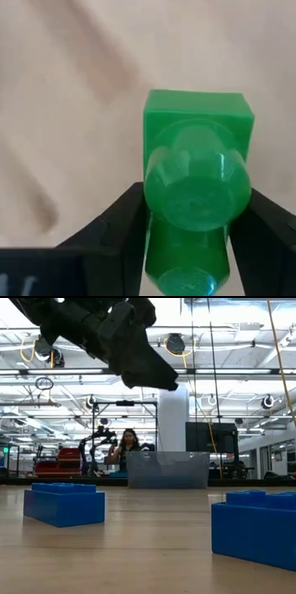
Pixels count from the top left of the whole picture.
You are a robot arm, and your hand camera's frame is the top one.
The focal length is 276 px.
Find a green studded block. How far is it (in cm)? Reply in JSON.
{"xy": [196, 162], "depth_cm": 6.5}
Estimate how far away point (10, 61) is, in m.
0.171
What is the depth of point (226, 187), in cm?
6.6
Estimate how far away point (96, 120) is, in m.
0.160
